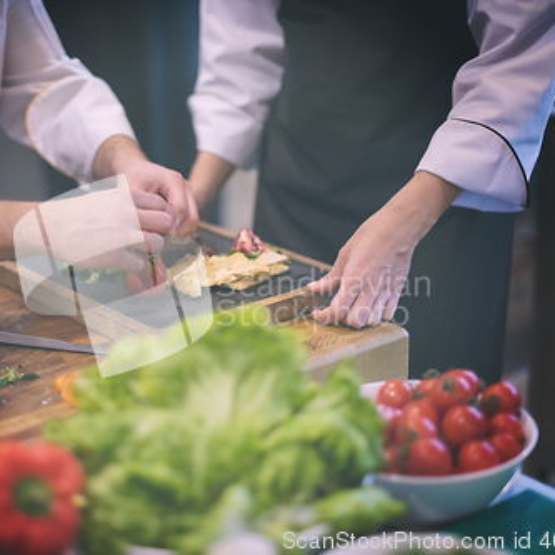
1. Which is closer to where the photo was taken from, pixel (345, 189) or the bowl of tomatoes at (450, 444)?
The bowl of tomatoes at (450, 444)
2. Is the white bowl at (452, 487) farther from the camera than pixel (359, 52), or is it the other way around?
Pixel (359, 52)
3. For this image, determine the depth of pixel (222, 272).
About 123.7 cm
